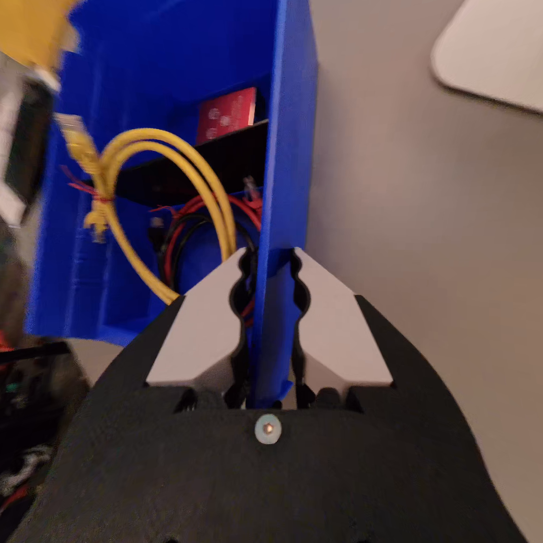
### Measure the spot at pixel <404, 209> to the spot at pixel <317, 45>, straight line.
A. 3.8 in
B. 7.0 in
B.

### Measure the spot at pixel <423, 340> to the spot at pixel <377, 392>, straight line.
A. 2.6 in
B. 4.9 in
B.

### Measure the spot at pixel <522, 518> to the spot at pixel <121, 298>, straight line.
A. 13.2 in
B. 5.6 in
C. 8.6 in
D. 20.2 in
A.

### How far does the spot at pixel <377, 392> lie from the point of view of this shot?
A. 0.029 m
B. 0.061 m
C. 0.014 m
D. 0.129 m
B.

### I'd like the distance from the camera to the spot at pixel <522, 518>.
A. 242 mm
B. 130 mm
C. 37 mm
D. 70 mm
B.

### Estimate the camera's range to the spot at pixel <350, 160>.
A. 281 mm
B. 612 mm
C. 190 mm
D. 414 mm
C.

